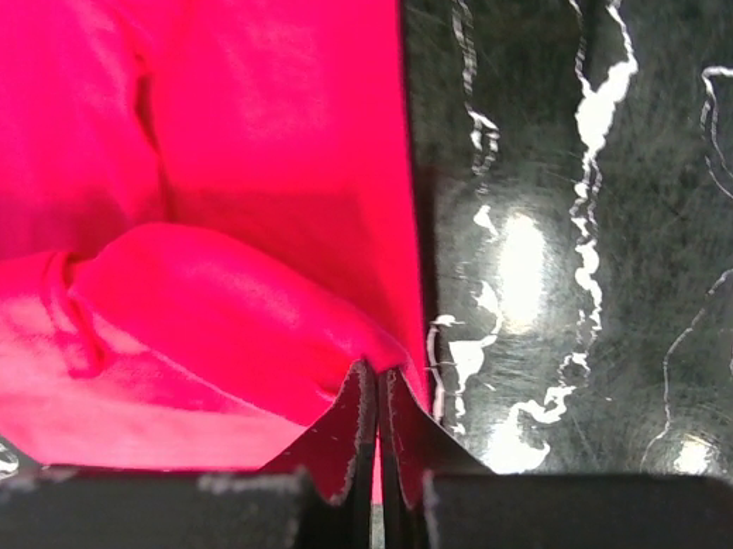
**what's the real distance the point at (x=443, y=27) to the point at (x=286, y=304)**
Approximately 10.1 centimetres.

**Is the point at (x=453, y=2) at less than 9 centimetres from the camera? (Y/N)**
N

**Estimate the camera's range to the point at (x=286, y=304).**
Looks like 17.0 centimetres.

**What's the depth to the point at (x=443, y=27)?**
It's roughly 17.8 centimetres from the lens.

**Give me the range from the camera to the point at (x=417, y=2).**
17.6 centimetres from the camera.

